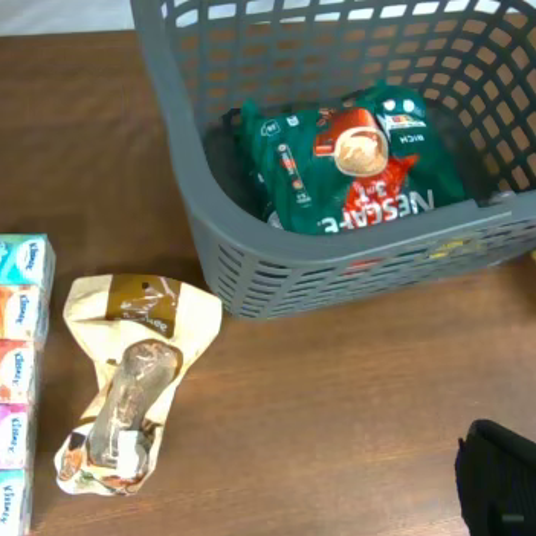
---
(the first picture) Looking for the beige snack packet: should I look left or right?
left

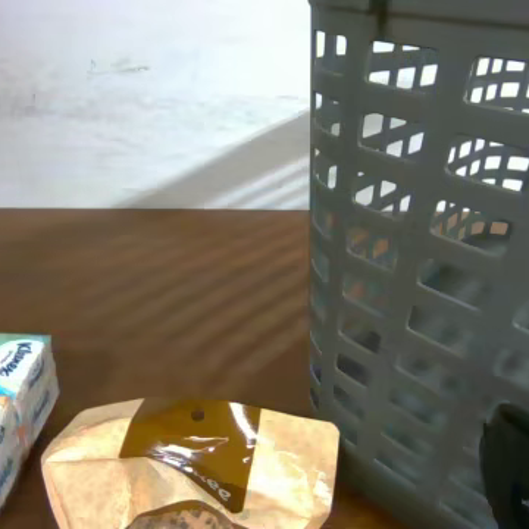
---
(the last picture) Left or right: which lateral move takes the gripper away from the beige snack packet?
right

